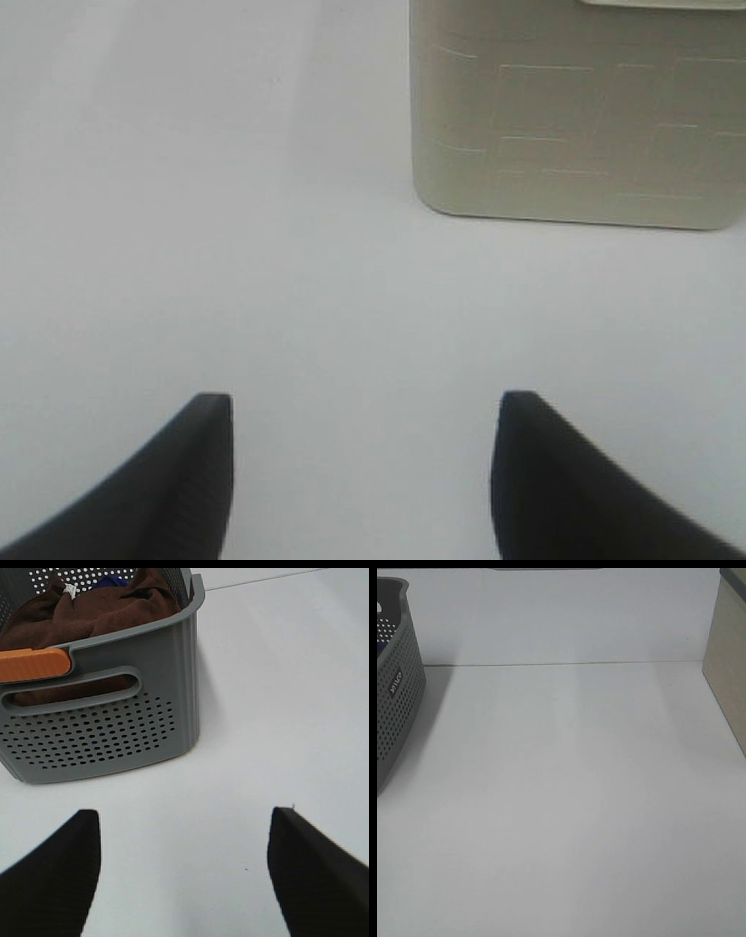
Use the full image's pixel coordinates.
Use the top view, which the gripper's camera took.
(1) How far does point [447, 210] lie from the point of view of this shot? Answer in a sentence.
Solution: Point [447, 210] has a depth from the camera of 342 millimetres.
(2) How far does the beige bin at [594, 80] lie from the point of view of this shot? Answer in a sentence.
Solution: The beige bin at [594, 80] has a depth from the camera of 275 millimetres.
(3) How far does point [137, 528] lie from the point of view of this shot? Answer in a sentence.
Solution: Point [137, 528] has a depth from the camera of 80 millimetres.
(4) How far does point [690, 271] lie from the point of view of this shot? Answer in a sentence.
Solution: Point [690, 271] has a depth from the camera of 322 millimetres.
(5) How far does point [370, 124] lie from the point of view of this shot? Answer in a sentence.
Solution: Point [370, 124] has a depth from the camera of 385 millimetres.
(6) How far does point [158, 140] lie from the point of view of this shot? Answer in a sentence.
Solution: Point [158, 140] has a depth from the camera of 375 millimetres.
